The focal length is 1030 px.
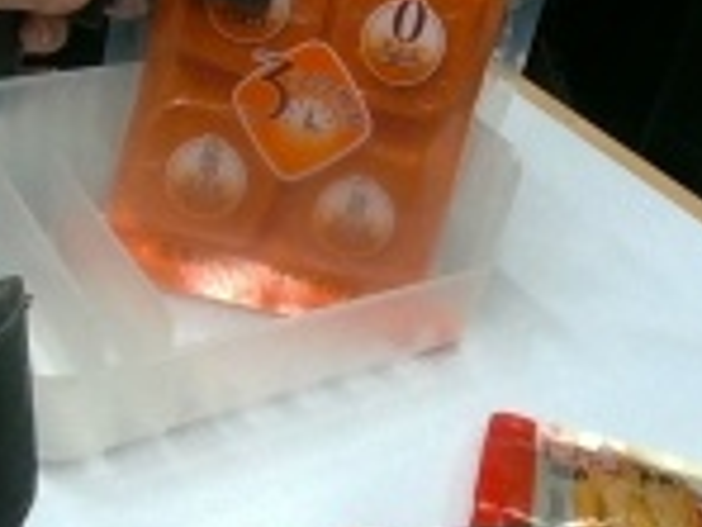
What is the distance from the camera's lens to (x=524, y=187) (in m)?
0.615

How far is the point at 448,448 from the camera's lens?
16.70 inches

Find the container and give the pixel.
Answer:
[40,272]

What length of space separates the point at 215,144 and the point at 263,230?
44 mm

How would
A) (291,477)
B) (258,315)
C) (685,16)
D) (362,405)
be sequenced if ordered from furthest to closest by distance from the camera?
1. (685,16)
2. (258,315)
3. (362,405)
4. (291,477)

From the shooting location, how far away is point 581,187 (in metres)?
0.627

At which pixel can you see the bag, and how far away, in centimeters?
[324,30], 44.3 centimeters

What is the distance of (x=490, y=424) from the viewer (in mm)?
427

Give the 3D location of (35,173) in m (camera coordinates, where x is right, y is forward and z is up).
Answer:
(-0.141, 0.459, 0.040)

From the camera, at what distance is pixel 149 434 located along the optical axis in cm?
39.7

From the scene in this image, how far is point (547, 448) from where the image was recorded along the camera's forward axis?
414 mm

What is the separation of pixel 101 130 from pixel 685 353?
0.297 metres

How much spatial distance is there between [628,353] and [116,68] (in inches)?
10.77

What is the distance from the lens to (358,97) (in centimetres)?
45.0

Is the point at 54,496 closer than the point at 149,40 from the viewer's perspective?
Yes

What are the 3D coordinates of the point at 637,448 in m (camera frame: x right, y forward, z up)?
(0.121, 0.437, -0.079)

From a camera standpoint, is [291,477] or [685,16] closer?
[291,477]

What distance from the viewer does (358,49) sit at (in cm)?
44.4

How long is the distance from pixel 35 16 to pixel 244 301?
15.4 cm
